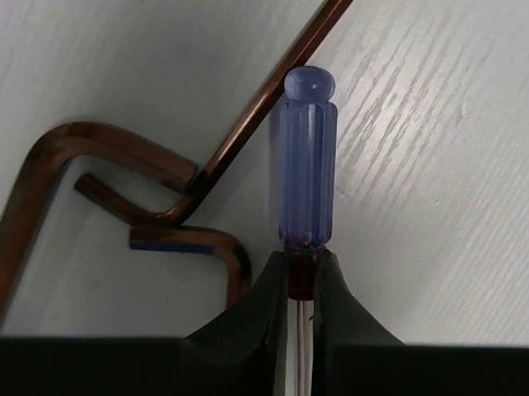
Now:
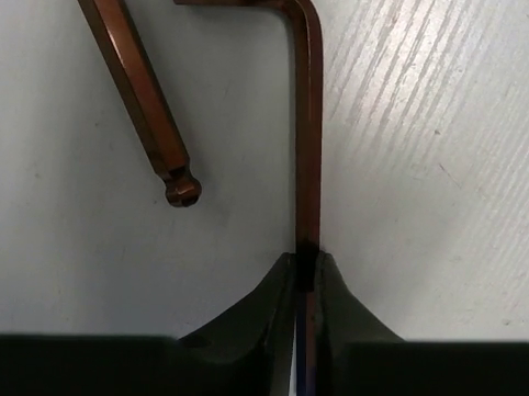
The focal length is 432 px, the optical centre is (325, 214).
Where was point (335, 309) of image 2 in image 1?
on the gripper
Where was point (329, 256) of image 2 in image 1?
on the gripper
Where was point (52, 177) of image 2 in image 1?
hidden
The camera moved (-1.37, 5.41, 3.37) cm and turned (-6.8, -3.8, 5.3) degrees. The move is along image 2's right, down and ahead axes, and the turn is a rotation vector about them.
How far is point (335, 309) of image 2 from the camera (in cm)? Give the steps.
Same point in image 1: it moves with the camera, so can't triangulate
Depth by eye ≈ 9.3 cm
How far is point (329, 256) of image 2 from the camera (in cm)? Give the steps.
Same point in image 1: it moves with the camera, so can't triangulate
Depth by eye ≈ 13.7 cm
